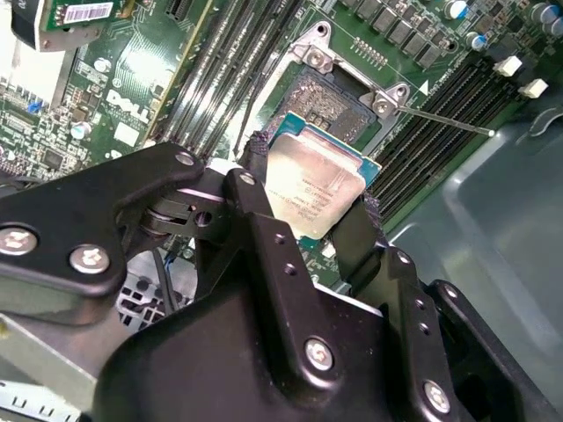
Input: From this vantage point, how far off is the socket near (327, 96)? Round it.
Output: Around 20 centimeters.
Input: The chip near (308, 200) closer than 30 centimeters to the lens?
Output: Yes
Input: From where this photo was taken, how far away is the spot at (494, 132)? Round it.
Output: Close to 21 centimeters.
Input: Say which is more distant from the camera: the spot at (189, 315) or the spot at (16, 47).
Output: The spot at (16, 47) sits farther back.
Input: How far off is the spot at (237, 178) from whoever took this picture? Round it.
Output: Close to 11 centimeters.
